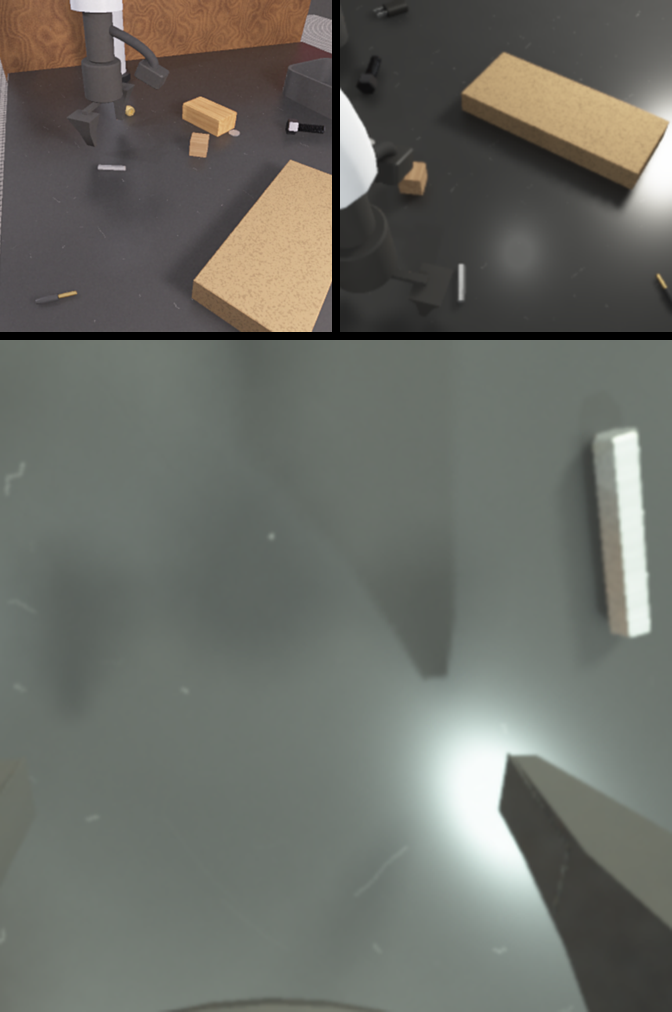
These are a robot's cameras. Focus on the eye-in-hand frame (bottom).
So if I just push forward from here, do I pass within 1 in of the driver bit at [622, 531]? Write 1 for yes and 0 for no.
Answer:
0
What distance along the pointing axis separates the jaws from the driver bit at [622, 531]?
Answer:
1.3 cm
